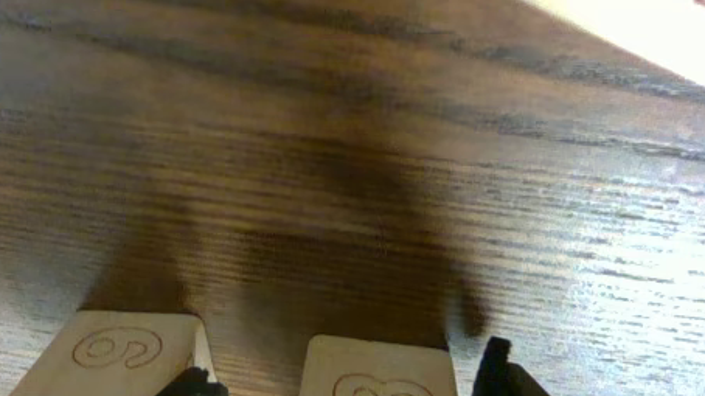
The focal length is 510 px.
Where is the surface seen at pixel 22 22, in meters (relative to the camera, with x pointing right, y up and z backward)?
(-0.054, 0.029, -0.079)

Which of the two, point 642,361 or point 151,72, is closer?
point 151,72

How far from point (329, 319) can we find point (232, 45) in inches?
2.23

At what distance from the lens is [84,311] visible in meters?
0.105

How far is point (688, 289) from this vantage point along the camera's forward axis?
9.5 cm

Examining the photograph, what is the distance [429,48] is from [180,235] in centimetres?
5.7

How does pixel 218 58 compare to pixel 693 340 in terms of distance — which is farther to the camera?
pixel 693 340

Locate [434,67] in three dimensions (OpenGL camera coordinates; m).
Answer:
(0.012, 0.020, -0.079)

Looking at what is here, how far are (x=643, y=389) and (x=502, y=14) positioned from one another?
0.274 ft

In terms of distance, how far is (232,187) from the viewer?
0.090 m

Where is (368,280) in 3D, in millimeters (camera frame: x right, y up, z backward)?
(3, -16, -98)

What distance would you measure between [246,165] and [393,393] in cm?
5.0

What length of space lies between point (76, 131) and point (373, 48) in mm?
54

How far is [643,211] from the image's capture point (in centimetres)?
8.8

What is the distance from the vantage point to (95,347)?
97 millimetres

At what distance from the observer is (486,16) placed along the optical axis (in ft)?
0.246

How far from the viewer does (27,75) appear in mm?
83

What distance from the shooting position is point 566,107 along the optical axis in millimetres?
80

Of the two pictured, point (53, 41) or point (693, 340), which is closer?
point (53, 41)

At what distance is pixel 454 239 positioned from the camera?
9.3 centimetres

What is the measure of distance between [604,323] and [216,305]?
0.255 ft
